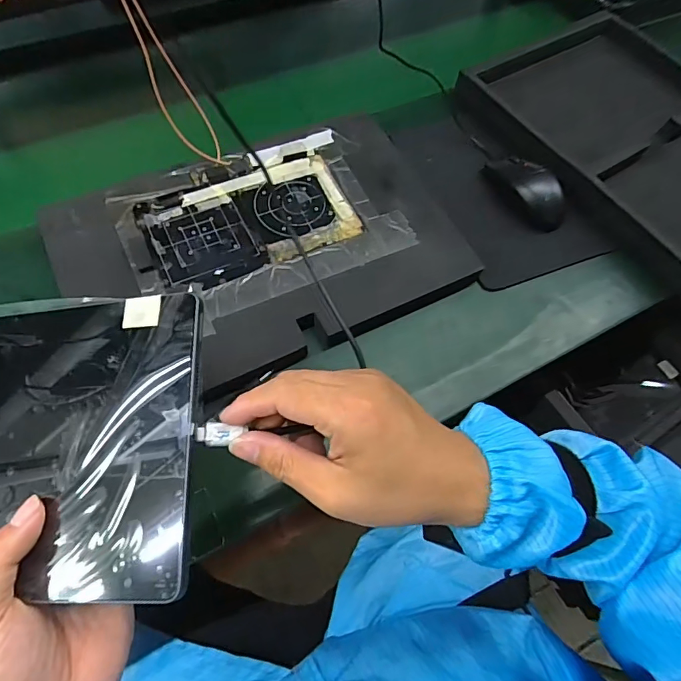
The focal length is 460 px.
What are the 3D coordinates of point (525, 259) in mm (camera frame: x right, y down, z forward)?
(217, -95, 541)

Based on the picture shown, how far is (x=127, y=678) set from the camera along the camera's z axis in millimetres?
472

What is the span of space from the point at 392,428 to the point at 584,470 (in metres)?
0.158

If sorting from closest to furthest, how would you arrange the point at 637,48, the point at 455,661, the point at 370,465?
the point at 370,465 < the point at 455,661 < the point at 637,48

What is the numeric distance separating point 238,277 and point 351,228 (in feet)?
0.426

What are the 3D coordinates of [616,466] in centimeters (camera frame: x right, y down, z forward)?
(18.2, 8.3, 30.3)

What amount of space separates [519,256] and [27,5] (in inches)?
27.19

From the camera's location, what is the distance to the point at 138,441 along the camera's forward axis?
0.838 feet

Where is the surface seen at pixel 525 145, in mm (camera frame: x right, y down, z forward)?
(235, -248, 584)

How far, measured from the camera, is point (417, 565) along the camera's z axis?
1.743ft

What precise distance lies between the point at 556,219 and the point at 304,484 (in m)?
0.451

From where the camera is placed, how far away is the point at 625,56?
0.616 m

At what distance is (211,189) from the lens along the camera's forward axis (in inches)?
19.37

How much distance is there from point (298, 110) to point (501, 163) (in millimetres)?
303

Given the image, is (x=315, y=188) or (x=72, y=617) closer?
(x=72, y=617)

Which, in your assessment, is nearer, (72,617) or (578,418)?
(72,617)

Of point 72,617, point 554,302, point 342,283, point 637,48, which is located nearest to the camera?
point 72,617

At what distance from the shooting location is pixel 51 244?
446 millimetres

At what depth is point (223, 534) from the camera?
0.379m

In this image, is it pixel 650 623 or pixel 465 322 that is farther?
pixel 465 322

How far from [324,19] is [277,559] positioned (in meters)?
1.072

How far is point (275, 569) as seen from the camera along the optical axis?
37.72 inches

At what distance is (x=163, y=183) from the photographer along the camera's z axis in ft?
1.613
